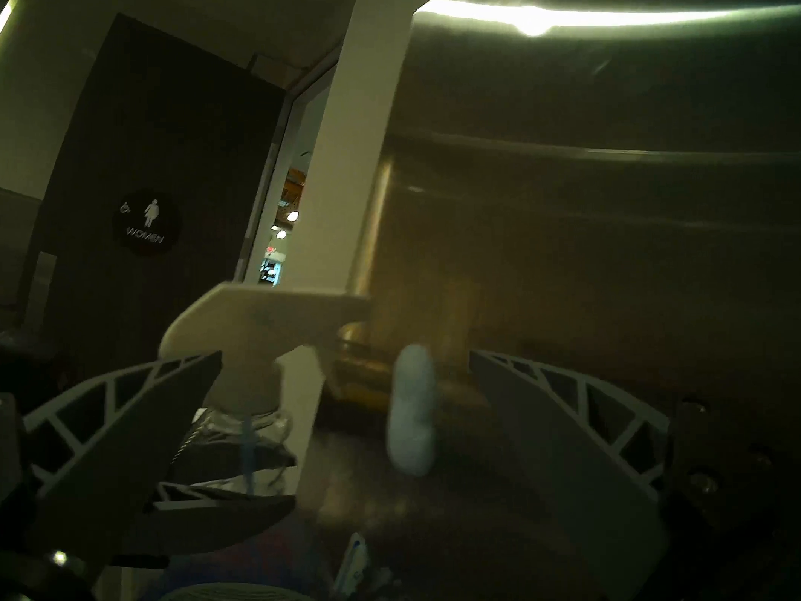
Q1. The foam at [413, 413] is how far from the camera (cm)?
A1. Roughly 19.2 centimetres.

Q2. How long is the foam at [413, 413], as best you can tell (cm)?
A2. Roughly 7.0 centimetres.

